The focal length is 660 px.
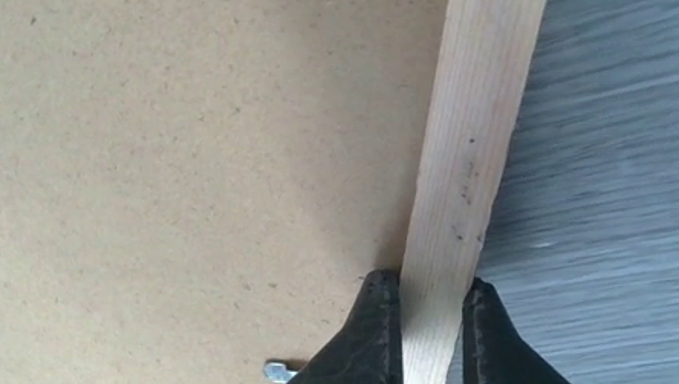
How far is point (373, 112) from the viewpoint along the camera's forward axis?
0.444 feet

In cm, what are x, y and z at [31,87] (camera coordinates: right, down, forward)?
(-6.5, -2.2, 15.7)

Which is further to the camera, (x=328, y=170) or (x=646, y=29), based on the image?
(x=328, y=170)

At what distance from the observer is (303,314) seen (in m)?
0.172

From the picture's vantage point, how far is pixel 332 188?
5.84 inches

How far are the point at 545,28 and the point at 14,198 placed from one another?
0.438 ft

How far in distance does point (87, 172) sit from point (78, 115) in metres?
0.015

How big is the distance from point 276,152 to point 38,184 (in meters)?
0.063

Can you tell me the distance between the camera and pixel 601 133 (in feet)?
0.411

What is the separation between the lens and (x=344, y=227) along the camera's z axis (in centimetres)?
15.3

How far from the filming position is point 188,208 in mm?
163

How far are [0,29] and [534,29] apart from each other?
110 mm

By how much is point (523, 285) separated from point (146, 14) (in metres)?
0.099

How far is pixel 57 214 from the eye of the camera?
0.176 metres

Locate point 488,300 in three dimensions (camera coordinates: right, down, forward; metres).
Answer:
(0.028, 0.021, 0.122)

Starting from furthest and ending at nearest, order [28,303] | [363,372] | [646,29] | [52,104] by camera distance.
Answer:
[28,303] → [52,104] → [646,29] → [363,372]

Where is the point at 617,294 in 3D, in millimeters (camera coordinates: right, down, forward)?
(64, 24, 144)

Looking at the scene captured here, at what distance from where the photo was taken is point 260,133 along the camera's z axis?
5.76 inches

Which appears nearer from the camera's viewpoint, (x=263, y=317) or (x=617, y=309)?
(x=617, y=309)

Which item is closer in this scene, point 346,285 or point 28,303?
point 346,285

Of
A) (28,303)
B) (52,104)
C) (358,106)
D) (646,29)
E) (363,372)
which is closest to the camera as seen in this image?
(363,372)

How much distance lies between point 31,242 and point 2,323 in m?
0.038

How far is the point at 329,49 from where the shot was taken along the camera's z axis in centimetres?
13.1
